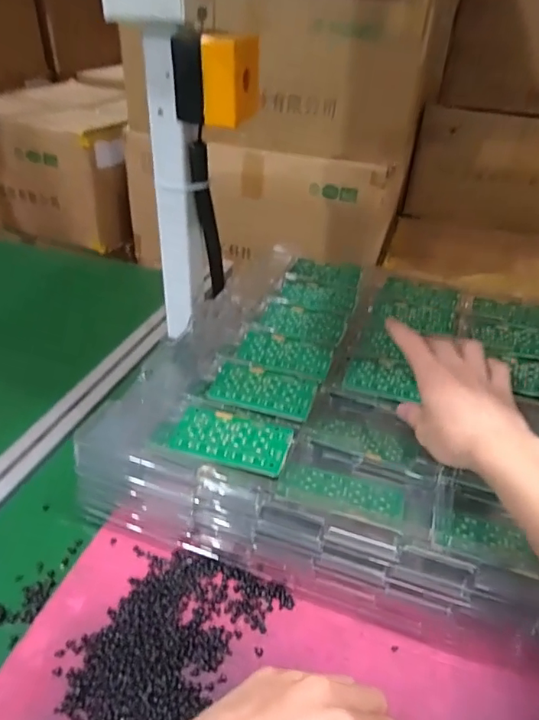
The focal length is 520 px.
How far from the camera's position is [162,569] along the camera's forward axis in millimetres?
415

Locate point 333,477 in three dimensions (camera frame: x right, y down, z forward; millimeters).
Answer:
(52, 94, 417)

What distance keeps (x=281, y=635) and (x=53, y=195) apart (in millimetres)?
1063

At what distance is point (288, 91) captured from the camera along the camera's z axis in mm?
920

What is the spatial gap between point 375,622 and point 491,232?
4.271 ft

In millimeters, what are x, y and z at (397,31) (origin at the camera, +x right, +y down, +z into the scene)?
(202, -517, 818)

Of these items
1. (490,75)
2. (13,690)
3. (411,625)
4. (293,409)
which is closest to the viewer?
(13,690)

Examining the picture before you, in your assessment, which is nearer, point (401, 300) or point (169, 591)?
point (169, 591)

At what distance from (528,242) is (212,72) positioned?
3.857ft

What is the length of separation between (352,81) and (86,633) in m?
0.887

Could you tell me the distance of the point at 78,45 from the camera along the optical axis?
5.271 feet

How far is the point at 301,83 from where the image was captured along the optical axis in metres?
0.906

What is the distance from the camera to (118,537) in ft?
1.439

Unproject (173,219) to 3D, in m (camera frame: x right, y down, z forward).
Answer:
(-0.112, -0.164, 0.606)

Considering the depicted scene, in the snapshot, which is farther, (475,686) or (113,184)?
(113,184)

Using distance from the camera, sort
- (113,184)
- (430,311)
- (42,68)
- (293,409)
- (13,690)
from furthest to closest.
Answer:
(42,68), (113,184), (430,311), (293,409), (13,690)

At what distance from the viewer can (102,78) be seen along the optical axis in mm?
1632

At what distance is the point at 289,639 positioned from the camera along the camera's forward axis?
37.5 cm

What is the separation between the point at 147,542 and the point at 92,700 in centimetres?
12.1

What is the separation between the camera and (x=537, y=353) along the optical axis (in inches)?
22.41

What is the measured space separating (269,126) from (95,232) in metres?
0.458

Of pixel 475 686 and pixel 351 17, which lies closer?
pixel 475 686

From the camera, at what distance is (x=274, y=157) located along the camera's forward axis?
3.232 feet
